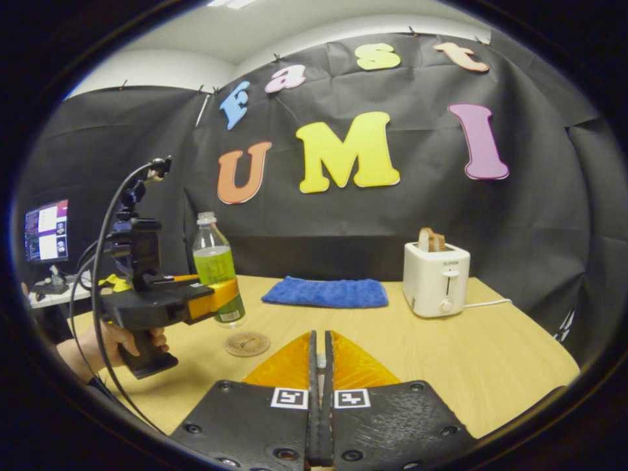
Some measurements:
Distance of the spot at pixel (347, 122) from the lens? (in cm) Answer in a sentence.
Answer: The depth is 62.2 centimetres.
Find the depth of the spot at pixel (491, 289). (in cm) Tell me briefly.
Answer: About 42.4 centimetres.
is the spot at pixel (330, 172) more distant from the lens than the spot at pixel (493, 243)
(Y/N)
Answer: Y.
Along the viewing direction, how far away is the spot at pixel (276, 229)? (in cm) Answer in a sentence.
Answer: The camera is 75.9 centimetres from the spot at pixel (276, 229).
Could you work out the distance between the spot at pixel (276, 229) and the spot at pixel (491, 289)? (in cm) Tell me briefly.
Answer: Looks like 76.4 centimetres.
Compute the norm of the vector from the spot at pixel (330, 172) to the spot at pixel (347, 122). (in cm) Answer in a sentence.
Answer: That's roughly 22.4 centimetres.
Need depth of the spot at pixel (277, 220) from the camera. (in cm) Answer in a sentence.
Answer: Its depth is about 75.6 centimetres.
